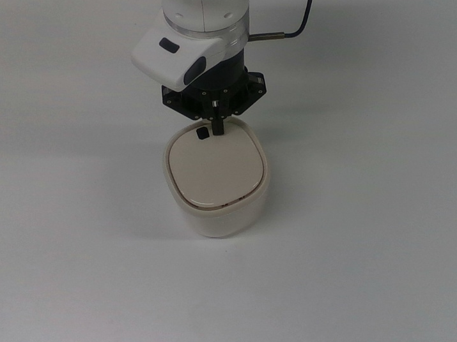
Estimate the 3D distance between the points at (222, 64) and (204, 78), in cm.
2.8
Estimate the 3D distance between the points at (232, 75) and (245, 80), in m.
0.05
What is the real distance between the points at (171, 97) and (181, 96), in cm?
1.3
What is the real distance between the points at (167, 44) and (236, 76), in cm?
10.2
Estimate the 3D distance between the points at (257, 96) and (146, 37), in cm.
17.7
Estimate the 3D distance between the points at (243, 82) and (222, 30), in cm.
13.0
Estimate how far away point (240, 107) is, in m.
0.71
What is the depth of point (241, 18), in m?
0.56
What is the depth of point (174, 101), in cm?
68.3
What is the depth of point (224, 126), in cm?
75.2
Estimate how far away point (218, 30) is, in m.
0.55
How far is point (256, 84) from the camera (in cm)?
69.2
